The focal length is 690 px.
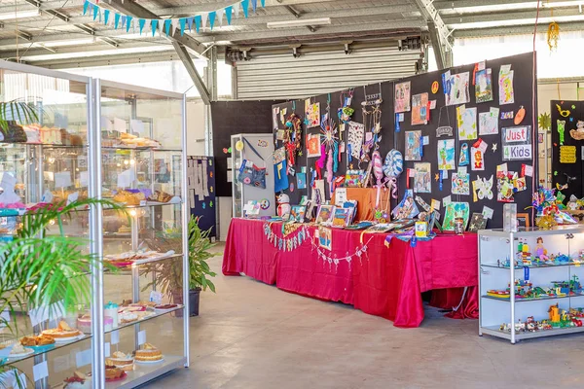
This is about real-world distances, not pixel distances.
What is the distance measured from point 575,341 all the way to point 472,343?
89 centimetres

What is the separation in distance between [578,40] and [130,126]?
10616 millimetres

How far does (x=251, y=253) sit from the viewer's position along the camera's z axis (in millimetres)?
9867

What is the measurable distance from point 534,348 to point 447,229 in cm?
175

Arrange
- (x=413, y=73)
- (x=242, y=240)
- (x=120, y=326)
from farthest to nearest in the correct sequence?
(x=413, y=73) > (x=242, y=240) > (x=120, y=326)

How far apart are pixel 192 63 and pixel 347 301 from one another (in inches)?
319

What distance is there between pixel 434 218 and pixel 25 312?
4.48 meters

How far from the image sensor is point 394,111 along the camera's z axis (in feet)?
26.1

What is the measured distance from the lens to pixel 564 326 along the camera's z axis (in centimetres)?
617

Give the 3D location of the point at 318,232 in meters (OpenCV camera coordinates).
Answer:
(0.31, 0.45, 8.11)

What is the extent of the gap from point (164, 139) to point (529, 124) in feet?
11.1

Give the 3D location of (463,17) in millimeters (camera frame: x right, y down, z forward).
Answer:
(3104, -3192, 12523)

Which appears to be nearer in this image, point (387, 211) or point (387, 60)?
point (387, 211)

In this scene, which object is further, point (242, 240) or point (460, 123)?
point (242, 240)

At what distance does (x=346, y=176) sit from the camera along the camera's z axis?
8.63 metres

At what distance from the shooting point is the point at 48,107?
13.9 ft

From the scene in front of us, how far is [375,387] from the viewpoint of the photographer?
479cm

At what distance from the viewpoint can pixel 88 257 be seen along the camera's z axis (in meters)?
2.72

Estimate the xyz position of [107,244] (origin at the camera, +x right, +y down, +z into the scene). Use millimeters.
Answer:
(-1256, 341, 4719)

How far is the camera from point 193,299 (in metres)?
7.38

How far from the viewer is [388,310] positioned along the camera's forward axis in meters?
6.90

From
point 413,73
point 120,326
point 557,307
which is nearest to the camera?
point 120,326

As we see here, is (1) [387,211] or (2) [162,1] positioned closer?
(1) [387,211]
